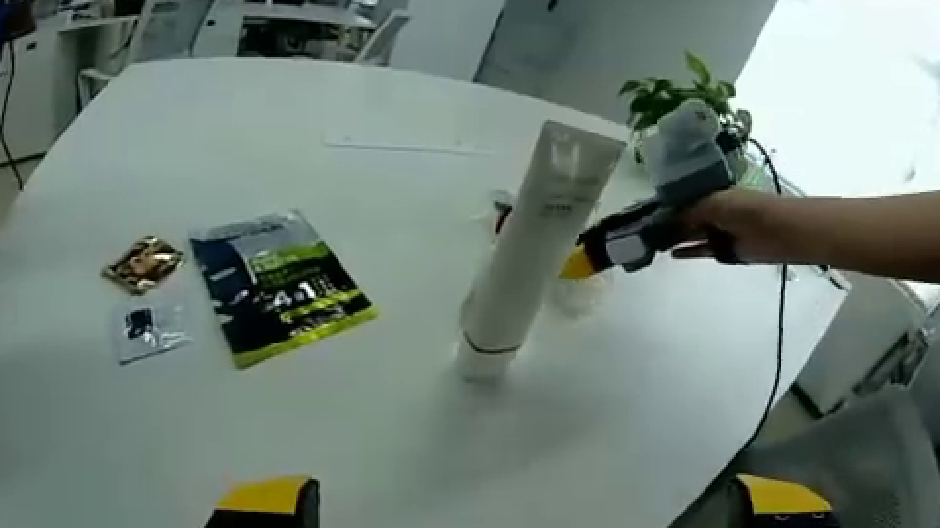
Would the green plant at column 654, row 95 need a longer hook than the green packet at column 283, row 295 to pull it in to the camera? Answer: Yes.
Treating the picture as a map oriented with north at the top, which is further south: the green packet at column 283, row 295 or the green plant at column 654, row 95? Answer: The green packet.
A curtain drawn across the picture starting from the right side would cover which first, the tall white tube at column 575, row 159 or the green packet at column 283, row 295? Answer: The tall white tube.
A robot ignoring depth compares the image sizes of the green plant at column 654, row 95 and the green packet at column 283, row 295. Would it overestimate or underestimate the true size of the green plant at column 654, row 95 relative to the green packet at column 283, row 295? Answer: Underestimate.
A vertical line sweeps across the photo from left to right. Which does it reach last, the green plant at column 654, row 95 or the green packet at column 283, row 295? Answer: The green plant.
